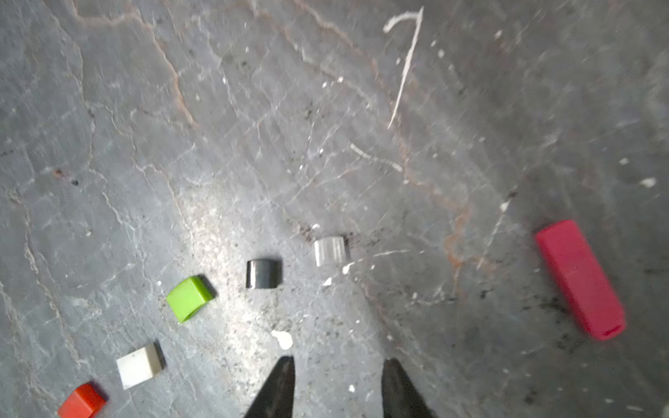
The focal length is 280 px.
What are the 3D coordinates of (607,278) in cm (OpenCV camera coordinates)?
(14.9, 3.5, 14.6)

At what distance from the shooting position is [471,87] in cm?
15.9

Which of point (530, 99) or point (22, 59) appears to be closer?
point (530, 99)

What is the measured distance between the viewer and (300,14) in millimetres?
170

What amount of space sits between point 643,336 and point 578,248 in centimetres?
6.0

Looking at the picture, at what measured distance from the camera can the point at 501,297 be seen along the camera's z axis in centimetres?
15.0

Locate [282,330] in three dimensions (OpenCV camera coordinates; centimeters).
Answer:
(-2.9, 6.4, 15.8)

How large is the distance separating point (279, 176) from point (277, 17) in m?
0.09

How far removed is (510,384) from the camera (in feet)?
0.48

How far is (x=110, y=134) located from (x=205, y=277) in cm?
10.1

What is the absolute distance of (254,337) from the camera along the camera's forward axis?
0.16 m

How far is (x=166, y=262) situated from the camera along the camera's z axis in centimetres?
16.6

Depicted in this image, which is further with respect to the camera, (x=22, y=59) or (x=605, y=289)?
(x=22, y=59)

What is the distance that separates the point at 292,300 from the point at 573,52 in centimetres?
20.7

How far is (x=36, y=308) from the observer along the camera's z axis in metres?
0.17

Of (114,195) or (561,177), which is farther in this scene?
(114,195)

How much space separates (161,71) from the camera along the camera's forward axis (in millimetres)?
175

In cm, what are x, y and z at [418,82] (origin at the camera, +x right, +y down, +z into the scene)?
(4.9, -6.9, 16.1)

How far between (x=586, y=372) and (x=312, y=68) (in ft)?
0.72

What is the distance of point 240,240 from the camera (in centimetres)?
16.3

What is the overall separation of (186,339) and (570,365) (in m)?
0.21
